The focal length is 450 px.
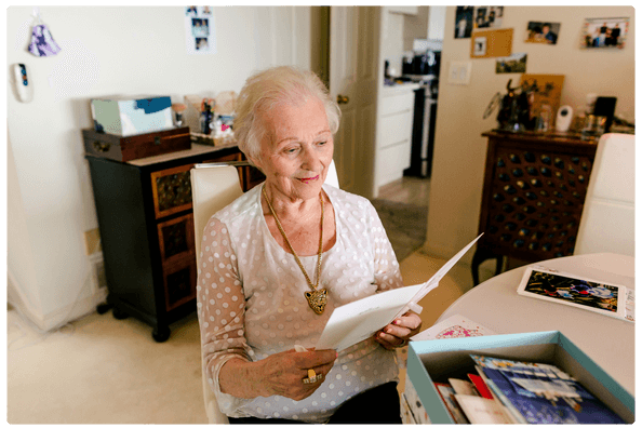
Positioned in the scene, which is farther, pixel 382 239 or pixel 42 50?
pixel 42 50

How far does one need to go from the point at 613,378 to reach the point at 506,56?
7.37 feet

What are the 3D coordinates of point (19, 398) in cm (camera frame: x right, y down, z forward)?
(-120, 73, 177)

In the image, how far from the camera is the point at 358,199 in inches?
46.2

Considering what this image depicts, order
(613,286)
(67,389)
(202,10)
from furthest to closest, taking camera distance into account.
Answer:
(202,10) → (67,389) → (613,286)

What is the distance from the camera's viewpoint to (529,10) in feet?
7.61

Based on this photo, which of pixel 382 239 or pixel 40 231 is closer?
pixel 382 239

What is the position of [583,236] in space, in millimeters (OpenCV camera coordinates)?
(840, 71, 1428)

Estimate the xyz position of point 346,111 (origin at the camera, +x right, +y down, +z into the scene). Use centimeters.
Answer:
(20, -80, 349)

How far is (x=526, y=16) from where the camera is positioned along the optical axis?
2.34 m

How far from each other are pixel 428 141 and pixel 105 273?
3512mm

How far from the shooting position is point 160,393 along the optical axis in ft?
5.92

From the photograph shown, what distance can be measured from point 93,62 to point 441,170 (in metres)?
2.04

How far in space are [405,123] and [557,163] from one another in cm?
257

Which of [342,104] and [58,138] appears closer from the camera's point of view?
[58,138]

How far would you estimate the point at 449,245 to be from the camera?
2.99m

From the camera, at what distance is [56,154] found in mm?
2030

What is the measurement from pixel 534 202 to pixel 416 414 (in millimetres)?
1923

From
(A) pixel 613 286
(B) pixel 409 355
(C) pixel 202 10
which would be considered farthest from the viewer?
(C) pixel 202 10

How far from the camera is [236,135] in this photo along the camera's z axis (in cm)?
109

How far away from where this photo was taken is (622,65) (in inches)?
85.6

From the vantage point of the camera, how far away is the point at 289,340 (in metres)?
1.02

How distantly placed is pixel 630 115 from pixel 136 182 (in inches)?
92.7
